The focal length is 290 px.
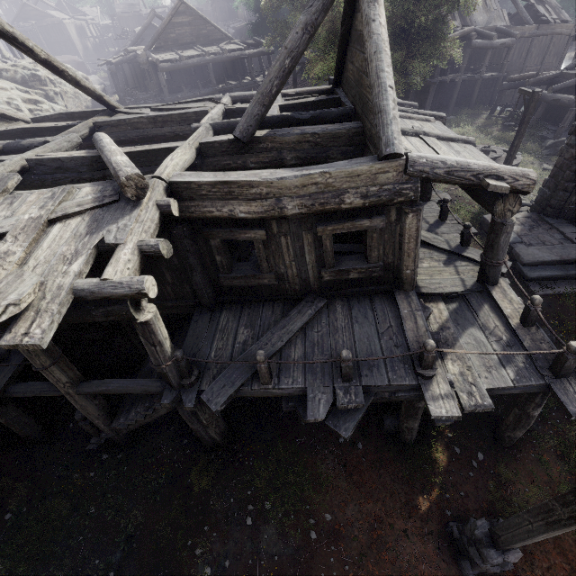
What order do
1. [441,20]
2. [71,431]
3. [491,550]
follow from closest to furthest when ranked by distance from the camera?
[491,550] → [71,431] → [441,20]

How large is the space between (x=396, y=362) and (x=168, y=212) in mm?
5129

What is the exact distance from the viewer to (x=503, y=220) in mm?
5836

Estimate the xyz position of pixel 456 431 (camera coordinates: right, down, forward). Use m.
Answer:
(4.24, 3.61, 7.23)

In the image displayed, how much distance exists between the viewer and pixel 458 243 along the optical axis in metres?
8.18

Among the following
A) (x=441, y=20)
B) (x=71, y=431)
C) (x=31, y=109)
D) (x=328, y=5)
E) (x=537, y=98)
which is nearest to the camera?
(x=328, y=5)

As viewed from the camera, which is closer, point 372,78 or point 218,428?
point 372,78

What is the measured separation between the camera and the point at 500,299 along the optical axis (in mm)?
6473

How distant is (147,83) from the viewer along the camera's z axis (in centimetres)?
2848

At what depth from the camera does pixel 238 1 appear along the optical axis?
33.9 meters

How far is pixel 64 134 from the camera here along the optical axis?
9.50 m

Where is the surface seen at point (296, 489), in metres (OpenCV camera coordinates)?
(0.18, 4.29, 6.15)

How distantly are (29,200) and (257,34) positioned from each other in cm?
4273

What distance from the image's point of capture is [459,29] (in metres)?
24.3

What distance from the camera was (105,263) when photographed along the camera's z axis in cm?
656

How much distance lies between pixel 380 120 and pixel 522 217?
11.8m

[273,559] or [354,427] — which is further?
[273,559]

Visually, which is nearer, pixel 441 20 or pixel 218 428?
pixel 218 428

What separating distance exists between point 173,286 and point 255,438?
4437 millimetres

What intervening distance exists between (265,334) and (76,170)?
22.2 feet

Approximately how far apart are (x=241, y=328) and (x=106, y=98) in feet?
36.5

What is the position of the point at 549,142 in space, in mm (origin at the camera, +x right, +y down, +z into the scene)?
(17234, -9581, 18984)

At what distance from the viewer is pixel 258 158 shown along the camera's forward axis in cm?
737
